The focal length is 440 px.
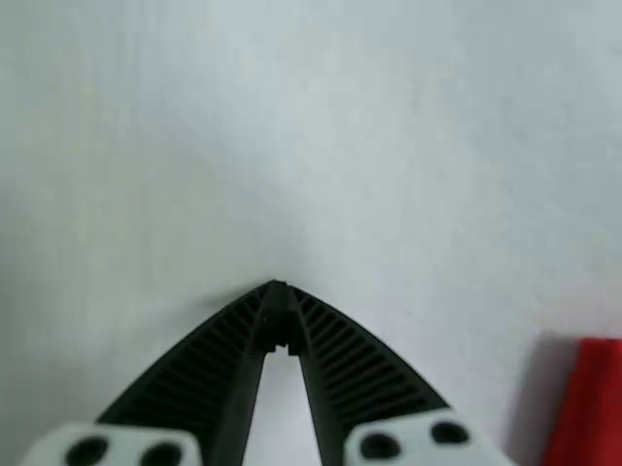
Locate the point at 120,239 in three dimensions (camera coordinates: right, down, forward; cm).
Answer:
(-5.3, 0.1, 12.4)

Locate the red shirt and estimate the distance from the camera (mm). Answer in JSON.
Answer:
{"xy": [588, 398], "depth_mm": 132}

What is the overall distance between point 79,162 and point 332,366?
87 mm

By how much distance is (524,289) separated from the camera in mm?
132

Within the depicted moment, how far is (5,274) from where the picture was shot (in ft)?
0.404

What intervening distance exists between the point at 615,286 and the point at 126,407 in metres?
0.136

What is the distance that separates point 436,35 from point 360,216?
2.04 inches

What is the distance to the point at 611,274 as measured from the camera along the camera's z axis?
0.130m

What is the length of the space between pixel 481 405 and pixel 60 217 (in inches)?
5.35

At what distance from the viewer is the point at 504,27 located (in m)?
0.118

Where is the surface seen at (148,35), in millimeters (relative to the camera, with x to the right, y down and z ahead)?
(-42, -52, 115)

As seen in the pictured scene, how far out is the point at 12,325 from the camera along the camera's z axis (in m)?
0.126

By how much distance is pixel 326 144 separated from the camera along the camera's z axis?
12.2 cm

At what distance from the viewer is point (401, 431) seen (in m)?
0.075

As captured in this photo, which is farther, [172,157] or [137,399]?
[172,157]

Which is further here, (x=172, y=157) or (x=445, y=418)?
(x=172, y=157)

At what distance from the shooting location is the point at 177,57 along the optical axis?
0.116 metres
